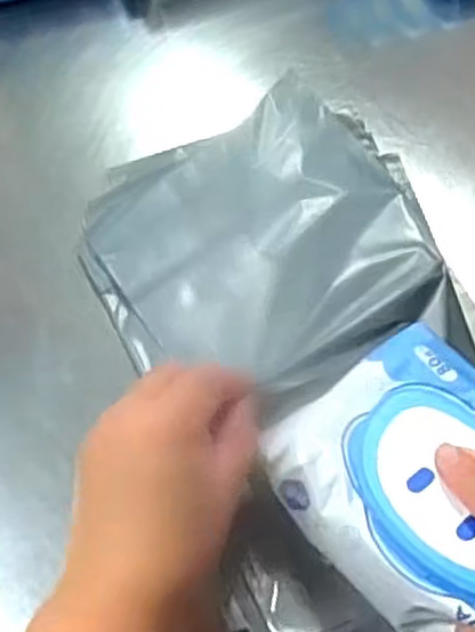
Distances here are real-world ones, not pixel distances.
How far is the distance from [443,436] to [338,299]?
0.103m

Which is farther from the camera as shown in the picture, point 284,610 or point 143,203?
point 143,203

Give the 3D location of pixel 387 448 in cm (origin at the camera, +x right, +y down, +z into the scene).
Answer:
(6.9, 6.1, 37.3)

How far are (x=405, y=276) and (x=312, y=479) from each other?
127 mm

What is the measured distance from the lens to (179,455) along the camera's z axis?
361mm

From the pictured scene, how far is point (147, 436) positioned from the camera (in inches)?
14.26

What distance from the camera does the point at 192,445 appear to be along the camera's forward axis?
36.5cm

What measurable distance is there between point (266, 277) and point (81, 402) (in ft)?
0.435

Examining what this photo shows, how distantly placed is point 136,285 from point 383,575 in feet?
0.798

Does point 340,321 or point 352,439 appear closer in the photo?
point 352,439

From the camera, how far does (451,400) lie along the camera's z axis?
0.384m

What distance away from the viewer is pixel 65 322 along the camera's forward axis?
517 mm

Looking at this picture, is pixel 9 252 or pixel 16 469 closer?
pixel 16 469

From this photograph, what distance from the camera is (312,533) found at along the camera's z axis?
39.1 centimetres

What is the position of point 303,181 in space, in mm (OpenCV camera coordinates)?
(42, -85, 513)

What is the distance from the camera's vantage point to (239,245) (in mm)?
514

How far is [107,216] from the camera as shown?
54.7 centimetres

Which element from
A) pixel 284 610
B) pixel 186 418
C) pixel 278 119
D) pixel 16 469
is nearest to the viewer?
pixel 186 418

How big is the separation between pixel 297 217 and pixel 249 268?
44mm

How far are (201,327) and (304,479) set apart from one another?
0.143 metres

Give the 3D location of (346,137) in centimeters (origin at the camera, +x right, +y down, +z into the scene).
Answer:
(6.9, -11.3, 51.4)

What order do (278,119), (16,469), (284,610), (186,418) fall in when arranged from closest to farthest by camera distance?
(186,418) → (284,610) → (16,469) → (278,119)

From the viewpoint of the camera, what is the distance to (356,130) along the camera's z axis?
1.757 ft
